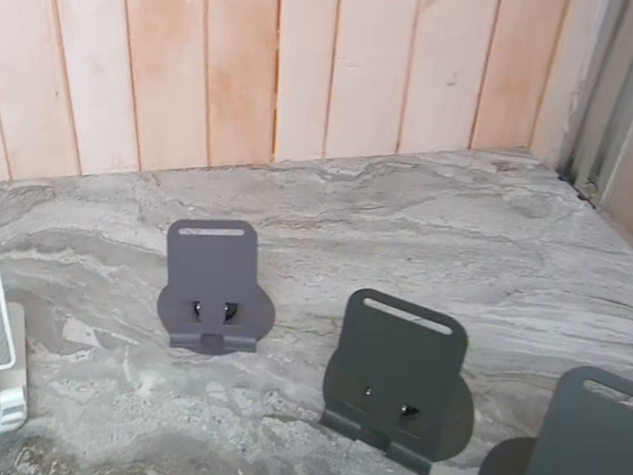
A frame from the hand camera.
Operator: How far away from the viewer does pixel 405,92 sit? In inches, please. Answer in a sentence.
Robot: Measured from the camera, pixel 405,92 is 23.8 in away.
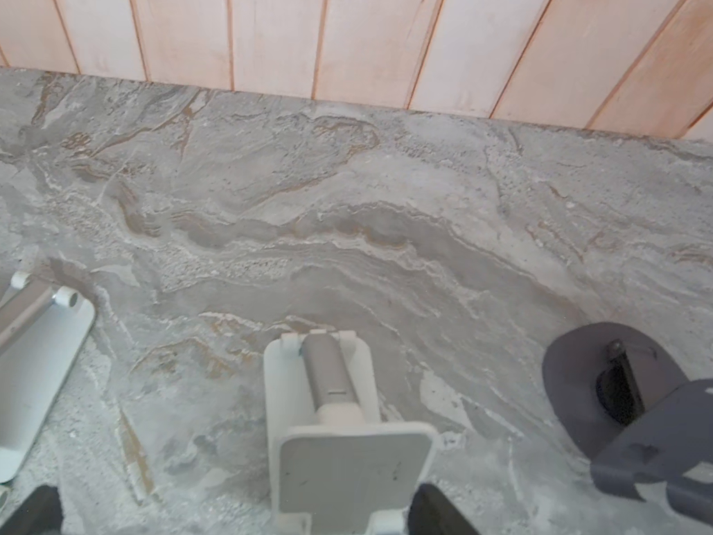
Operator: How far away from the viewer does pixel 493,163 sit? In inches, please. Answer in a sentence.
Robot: Measured from the camera, pixel 493,163 is 15.4 in away.
